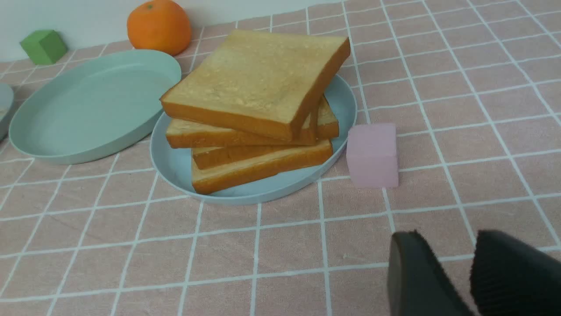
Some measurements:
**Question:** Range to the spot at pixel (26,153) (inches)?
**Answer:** 17.1 inches.

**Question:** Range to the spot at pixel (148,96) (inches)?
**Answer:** 20.4 inches.

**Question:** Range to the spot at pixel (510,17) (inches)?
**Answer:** 19.4 inches.

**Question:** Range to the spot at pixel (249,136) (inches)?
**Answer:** 13.6 inches.

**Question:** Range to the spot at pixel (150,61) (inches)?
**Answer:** 22.1 inches.

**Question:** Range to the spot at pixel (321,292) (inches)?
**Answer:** 11.3 inches.

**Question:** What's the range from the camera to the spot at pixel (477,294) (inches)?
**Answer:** 4.7 inches.

